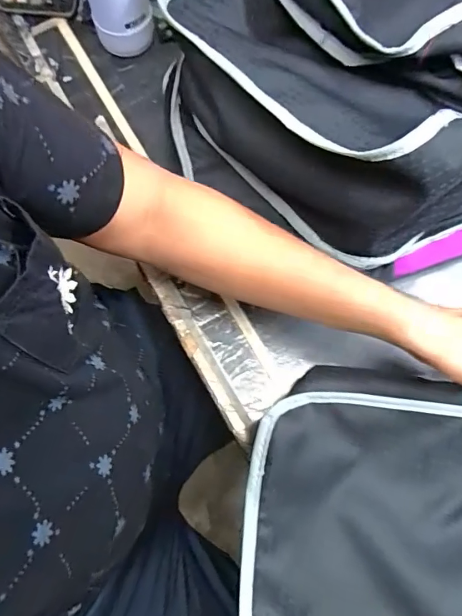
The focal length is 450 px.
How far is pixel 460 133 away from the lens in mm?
355

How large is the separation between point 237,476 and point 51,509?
3.279 feet

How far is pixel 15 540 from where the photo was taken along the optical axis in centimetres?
26.7

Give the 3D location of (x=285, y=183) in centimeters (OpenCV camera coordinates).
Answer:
(5.2, -11.8, 43.2)

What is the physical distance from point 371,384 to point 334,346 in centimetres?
8.3

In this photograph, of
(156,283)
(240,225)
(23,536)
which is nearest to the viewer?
(23,536)

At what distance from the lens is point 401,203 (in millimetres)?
366

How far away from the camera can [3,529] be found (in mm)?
261

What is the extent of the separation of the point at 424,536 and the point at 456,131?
340 mm

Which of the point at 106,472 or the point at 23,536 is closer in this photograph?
the point at 23,536

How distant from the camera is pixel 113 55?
0.623 metres

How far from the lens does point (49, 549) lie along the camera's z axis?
0.952ft

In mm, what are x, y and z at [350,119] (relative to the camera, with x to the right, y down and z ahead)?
(98, -153, 373)

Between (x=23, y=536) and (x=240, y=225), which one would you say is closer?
(x=23, y=536)

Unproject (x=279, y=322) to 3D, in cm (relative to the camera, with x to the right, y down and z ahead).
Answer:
(5.5, 1.9, 50.9)

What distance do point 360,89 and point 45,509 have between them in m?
0.424

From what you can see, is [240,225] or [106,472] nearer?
[106,472]

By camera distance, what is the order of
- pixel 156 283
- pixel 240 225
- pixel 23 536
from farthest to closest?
pixel 156 283, pixel 240 225, pixel 23 536

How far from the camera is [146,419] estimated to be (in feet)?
1.527

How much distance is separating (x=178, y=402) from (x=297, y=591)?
0.712 ft

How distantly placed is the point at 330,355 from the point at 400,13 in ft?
1.057

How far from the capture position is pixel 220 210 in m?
0.393

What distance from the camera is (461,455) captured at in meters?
0.396
